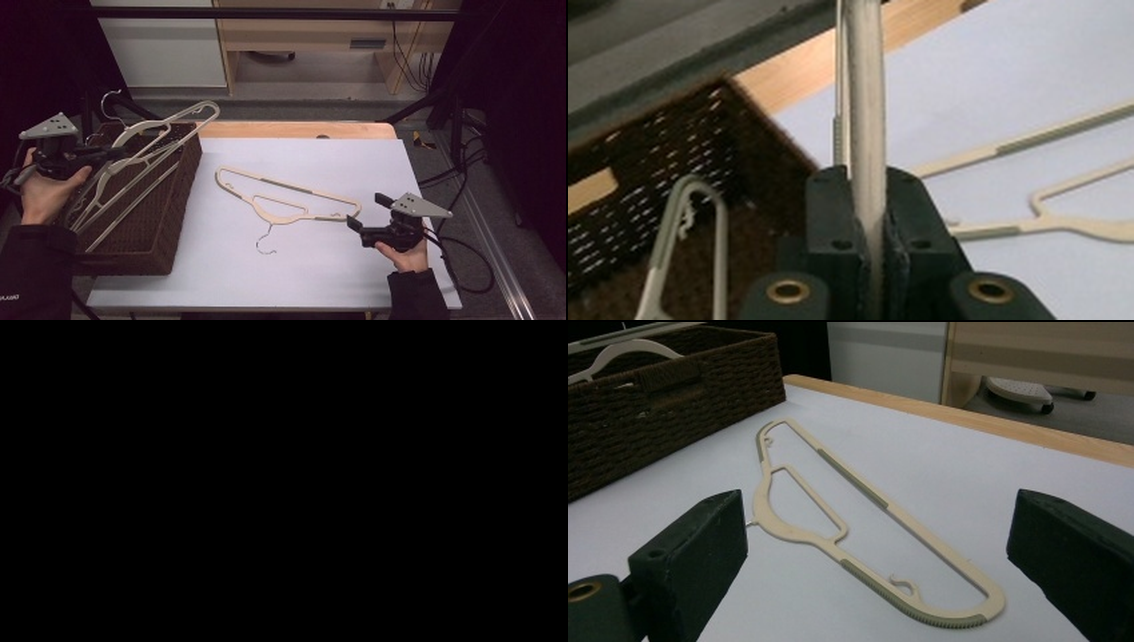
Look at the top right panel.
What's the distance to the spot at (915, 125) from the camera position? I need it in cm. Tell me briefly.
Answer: Relative to the camera, the spot at (915, 125) sits at a depth of 47.6 cm.
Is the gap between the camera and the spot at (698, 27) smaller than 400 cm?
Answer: Yes
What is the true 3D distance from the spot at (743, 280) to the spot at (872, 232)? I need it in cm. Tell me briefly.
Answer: Going straight from the spot at (743, 280) to the spot at (872, 232) covers 29.3 cm.
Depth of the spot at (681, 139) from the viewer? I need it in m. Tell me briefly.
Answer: The spot at (681, 139) lies at roughly 0.342 m from the camera.
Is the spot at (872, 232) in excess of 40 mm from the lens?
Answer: Yes
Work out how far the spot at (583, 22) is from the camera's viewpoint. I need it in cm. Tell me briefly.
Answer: Along the camera's viewing axis, the spot at (583, 22) is 165.1 cm out.
